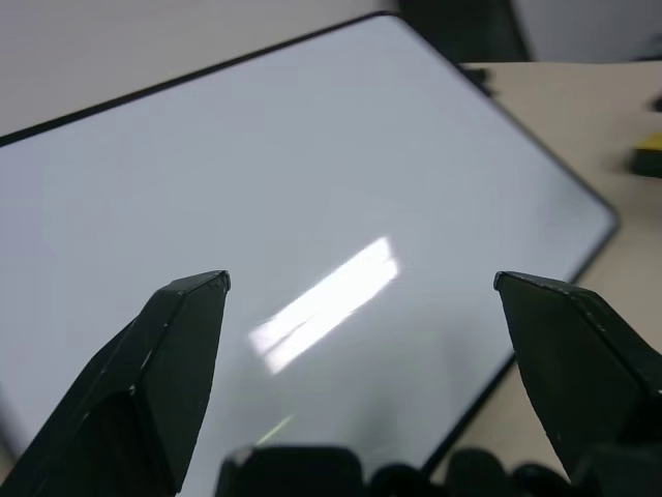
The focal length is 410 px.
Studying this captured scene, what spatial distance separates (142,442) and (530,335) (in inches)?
3.05

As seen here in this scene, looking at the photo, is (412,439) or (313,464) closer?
(313,464)

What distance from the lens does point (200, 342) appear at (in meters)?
0.081

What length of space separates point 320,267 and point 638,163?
0.825 ft

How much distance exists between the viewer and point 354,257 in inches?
6.97

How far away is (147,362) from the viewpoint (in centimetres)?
6.1

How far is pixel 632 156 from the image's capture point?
297mm

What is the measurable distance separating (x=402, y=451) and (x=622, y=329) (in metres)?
0.099

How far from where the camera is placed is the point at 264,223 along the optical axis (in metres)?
0.173

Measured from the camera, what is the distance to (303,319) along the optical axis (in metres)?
0.159

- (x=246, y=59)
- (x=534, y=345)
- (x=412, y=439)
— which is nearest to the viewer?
(x=534, y=345)

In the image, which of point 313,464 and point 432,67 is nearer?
point 313,464

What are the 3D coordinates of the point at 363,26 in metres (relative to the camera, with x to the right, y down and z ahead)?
(0.021, -0.145, 0.264)

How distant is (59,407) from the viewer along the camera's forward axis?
5.8cm

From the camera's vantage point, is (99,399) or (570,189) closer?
(99,399)

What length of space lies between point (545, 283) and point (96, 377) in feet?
0.276

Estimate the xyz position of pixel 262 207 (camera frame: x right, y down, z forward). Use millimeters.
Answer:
(-29, -18, 176)

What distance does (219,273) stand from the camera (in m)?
0.100

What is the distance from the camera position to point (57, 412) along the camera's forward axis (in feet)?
0.187

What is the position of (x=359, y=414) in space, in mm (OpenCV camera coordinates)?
(10, 59, 145)

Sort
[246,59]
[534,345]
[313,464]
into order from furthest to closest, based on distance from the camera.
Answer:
1. [246,59]
2. [534,345]
3. [313,464]

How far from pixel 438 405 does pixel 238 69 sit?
188 mm
